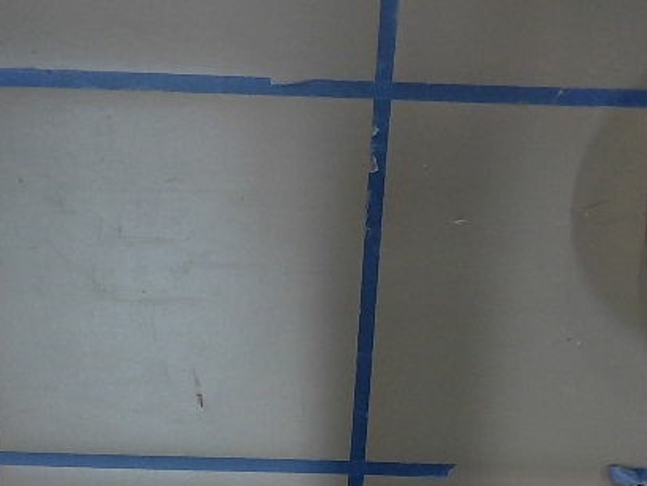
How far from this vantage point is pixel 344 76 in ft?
1.39

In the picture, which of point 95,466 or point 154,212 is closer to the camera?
point 154,212

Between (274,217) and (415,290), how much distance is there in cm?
9.7

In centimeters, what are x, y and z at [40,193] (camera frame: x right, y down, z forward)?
(-16.7, -2.9, 42.7)

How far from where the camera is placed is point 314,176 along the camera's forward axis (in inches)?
17.11

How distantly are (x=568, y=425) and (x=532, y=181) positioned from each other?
0.16m

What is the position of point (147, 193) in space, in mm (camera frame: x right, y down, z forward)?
(-104, -29, 431)

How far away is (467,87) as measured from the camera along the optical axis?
43.0 cm

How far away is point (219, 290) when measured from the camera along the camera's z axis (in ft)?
1.46

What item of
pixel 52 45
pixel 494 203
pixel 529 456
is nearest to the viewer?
pixel 52 45

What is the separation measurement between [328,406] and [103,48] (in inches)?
9.95

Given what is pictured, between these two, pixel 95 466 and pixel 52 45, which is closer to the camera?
pixel 52 45

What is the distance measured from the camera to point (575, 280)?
1.497ft

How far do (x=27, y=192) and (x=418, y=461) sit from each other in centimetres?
29.7

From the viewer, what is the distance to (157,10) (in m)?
0.41

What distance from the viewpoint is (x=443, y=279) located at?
0.45 meters

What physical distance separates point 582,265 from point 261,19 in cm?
23.9

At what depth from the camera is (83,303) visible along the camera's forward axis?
441 mm

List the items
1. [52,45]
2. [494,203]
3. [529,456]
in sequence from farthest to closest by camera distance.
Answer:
[529,456] > [494,203] > [52,45]

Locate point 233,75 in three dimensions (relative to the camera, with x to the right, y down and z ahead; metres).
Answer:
(-0.051, -0.095, 0.421)

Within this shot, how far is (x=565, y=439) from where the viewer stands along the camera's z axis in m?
0.48

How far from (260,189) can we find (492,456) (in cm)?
23.0
